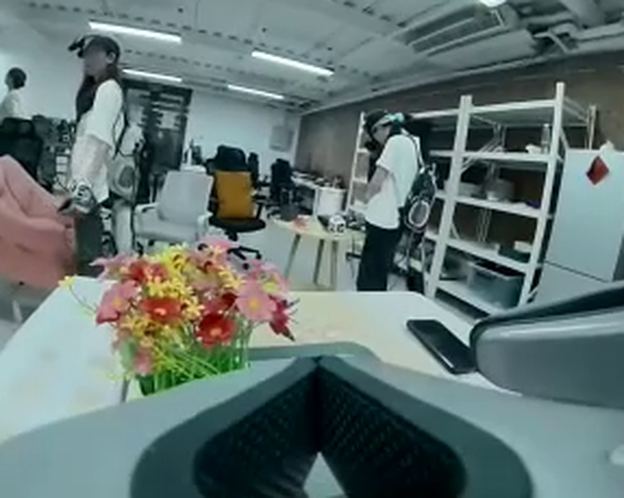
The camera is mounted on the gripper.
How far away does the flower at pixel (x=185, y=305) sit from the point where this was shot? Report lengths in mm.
225 mm
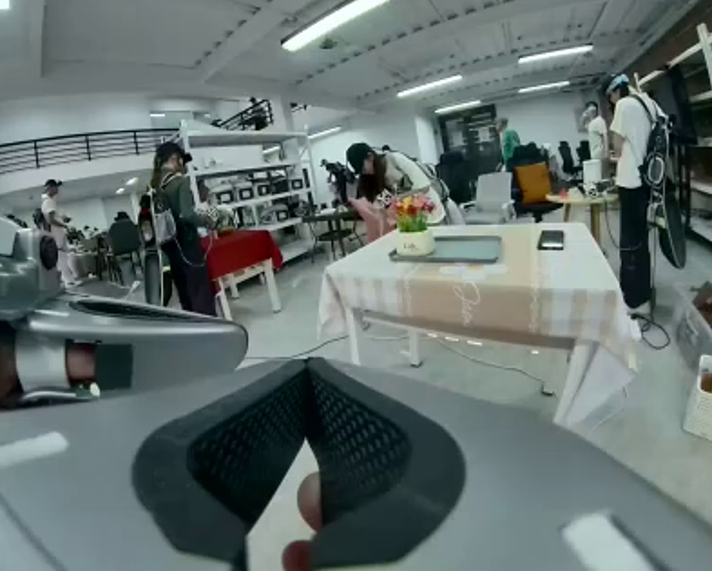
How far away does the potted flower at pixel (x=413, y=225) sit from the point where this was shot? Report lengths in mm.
864 mm
